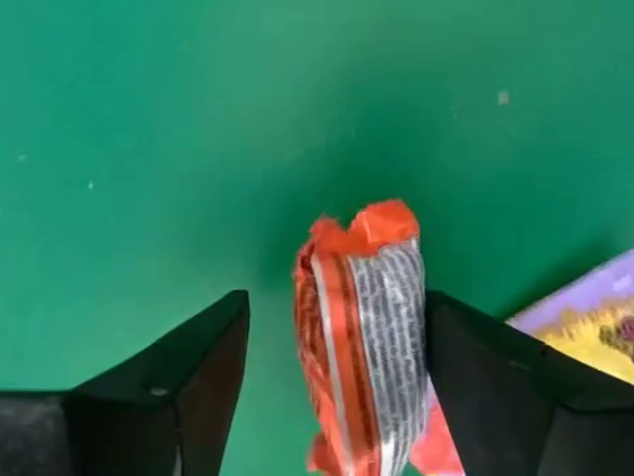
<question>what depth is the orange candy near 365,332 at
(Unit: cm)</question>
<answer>The orange candy near 365,332 sits about 9.7 cm away.</answer>
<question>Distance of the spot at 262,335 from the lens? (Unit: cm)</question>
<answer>Estimated at 12.3 cm.</answer>
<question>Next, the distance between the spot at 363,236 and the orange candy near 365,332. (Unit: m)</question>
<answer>That's roughly 0.022 m.</answer>
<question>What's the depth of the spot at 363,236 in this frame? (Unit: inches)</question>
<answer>Its depth is about 4.0 in.</answer>
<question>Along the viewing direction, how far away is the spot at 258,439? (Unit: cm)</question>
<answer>Roughly 13.2 cm from the viewpoint.</answer>
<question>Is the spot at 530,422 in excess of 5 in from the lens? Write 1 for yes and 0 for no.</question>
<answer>0</answer>
